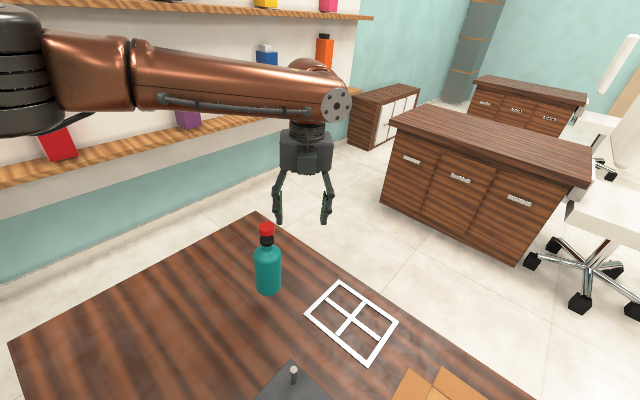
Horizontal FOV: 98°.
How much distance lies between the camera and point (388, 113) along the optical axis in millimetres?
3139

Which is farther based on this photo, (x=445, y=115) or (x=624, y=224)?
(x=445, y=115)

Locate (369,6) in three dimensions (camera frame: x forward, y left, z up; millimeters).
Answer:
(2637, -464, 1814)

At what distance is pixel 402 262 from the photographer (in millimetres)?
1832

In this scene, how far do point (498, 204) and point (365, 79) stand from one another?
2.04 m

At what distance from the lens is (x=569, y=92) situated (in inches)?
125.81

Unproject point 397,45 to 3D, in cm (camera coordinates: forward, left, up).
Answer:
(333.0, -91.8, 182.9)

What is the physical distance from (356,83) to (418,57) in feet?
4.96

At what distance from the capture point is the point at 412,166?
196.5 cm

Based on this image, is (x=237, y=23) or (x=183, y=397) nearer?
(x=183, y=397)

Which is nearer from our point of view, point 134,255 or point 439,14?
point 134,255

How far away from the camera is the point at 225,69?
313 mm

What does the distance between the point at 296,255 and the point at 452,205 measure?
57.20 inches

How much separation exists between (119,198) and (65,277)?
49.5 centimetres

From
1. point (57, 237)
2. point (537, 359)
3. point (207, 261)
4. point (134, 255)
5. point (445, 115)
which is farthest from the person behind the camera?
point (445, 115)

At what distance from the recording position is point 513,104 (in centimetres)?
324.4

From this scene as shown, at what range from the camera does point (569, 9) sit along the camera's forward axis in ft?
13.87

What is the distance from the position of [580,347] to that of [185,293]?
1.91 metres

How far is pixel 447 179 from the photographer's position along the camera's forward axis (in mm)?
1842

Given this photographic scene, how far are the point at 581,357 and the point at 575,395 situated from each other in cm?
23.7

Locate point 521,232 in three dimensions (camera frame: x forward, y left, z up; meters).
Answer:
(1.681, -1.204, -0.194)

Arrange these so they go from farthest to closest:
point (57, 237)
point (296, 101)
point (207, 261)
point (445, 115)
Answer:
point (445, 115) > point (57, 237) > point (207, 261) > point (296, 101)

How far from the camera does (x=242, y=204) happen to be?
2198mm
